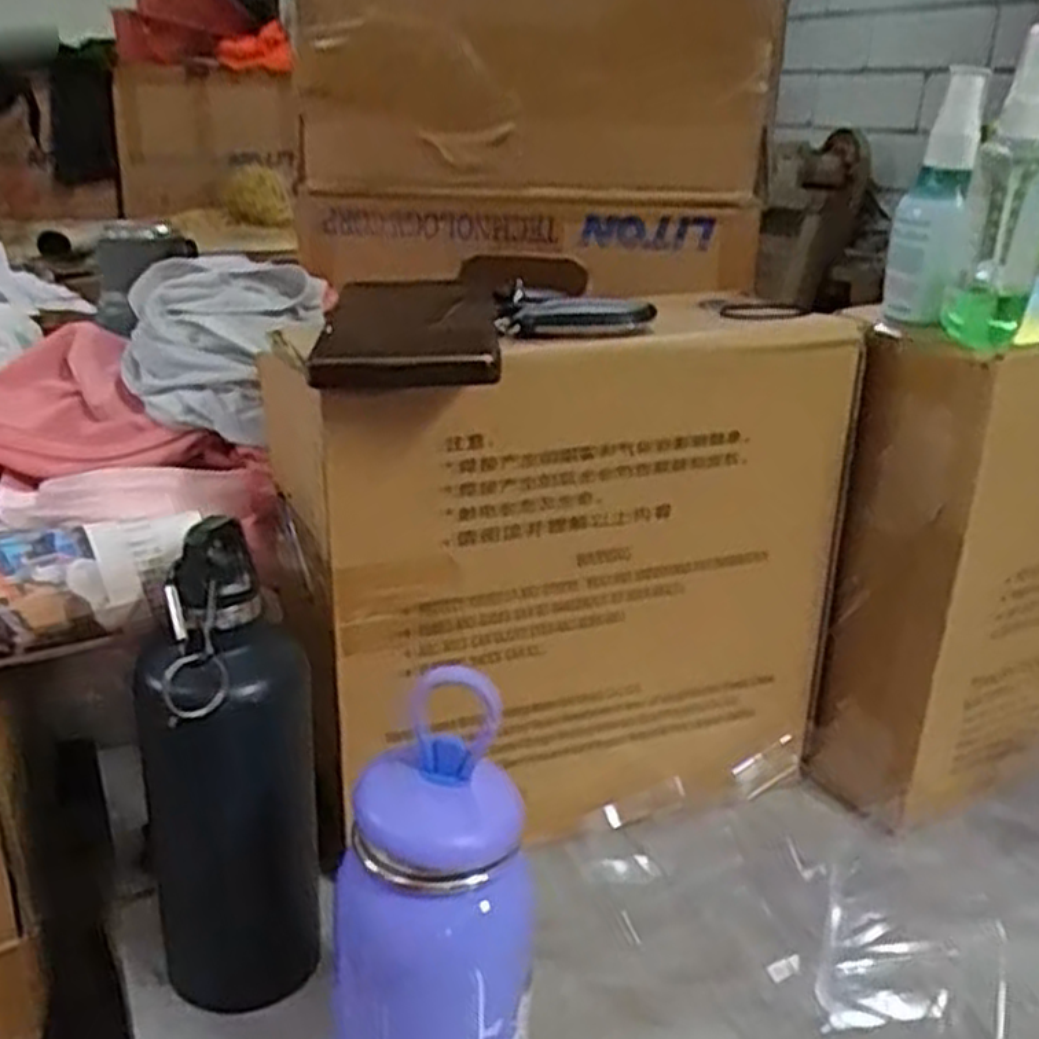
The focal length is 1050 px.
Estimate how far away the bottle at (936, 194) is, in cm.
51.6
